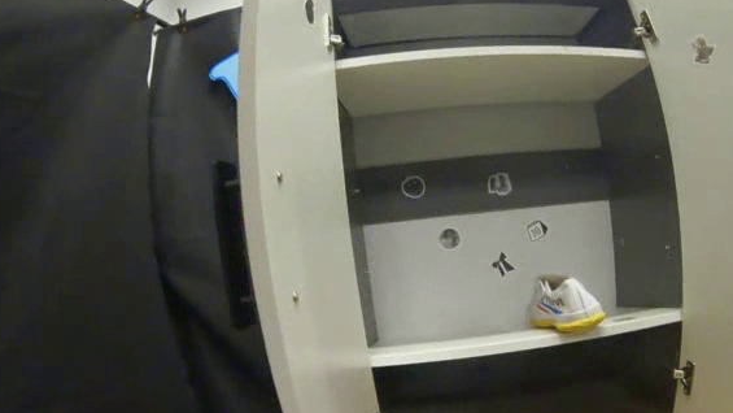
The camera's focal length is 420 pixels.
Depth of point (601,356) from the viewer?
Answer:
Approx. 0.654 metres
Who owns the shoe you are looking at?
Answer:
I can't tell from the photo.
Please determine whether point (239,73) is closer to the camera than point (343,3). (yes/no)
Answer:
Yes
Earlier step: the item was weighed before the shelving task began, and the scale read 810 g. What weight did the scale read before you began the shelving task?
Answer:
810 g.
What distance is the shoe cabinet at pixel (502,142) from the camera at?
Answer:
Approx. 0.734 metres
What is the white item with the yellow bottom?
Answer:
A shoe.
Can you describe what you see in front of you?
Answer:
An open cabinet with pale shelves and a dark interior stands in front of me, with several small stickers on its back panel. A single white shoe with a yellow sole rests on a shelf. Black sheeting hangs to the left, with part of a blue object visible near the cabinet's edge.
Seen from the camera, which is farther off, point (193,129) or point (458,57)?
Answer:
Point (193,129)
